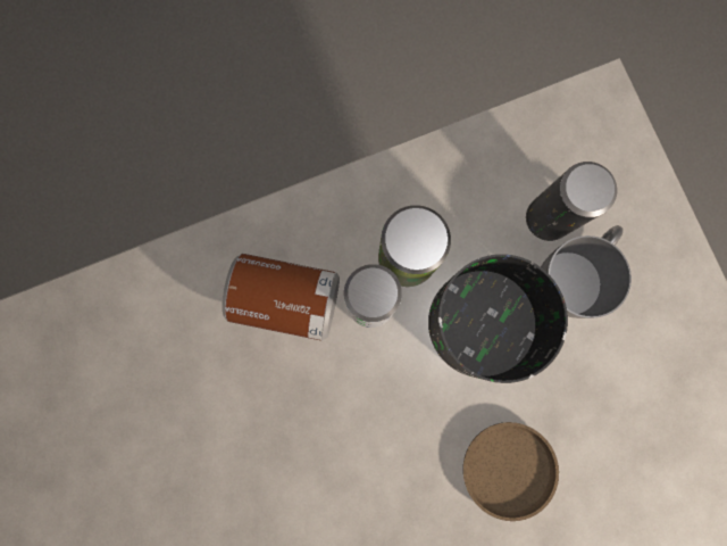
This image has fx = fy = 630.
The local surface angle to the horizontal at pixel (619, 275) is 87°.
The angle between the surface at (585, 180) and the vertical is 90°.
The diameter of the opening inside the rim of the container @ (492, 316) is 12 centimeters.
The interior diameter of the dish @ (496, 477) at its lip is 9 centimeters.
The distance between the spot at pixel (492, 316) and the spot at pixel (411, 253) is 16 centimeters.
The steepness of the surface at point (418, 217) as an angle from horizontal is 0°.
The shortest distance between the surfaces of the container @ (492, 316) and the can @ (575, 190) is 5 centimeters.
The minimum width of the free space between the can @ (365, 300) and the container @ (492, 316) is 4 centimeters.
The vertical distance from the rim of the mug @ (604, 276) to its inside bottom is 7 centimeters.
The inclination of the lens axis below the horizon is 83°.
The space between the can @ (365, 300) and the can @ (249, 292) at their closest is 1 centimeter.
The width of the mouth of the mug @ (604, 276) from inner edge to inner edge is 8 centimeters.
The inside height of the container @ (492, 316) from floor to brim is 10 centimeters.
